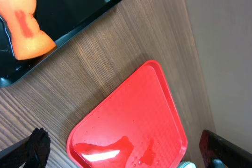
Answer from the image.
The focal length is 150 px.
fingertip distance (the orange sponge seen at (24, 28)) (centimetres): 19.4
